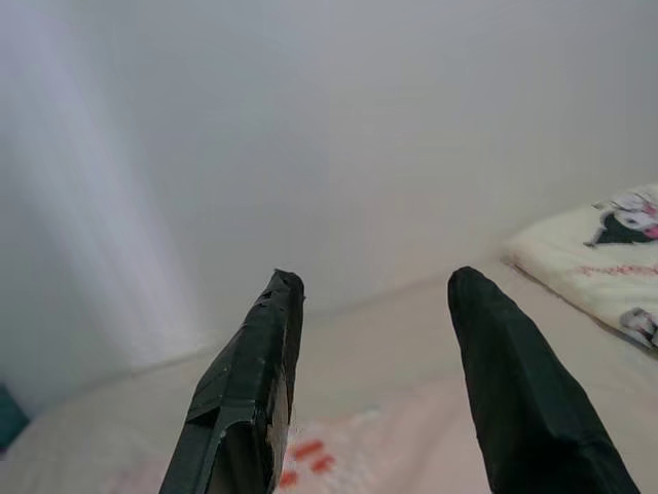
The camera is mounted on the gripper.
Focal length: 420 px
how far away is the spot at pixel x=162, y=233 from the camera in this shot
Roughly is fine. 37 inches
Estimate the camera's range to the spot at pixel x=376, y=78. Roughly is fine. 36 inches
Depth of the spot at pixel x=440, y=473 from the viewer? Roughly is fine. 16 inches
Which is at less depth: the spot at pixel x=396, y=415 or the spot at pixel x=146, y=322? the spot at pixel x=396, y=415
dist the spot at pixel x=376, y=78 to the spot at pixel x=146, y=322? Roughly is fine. 30 inches
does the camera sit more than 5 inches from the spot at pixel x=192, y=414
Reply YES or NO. NO
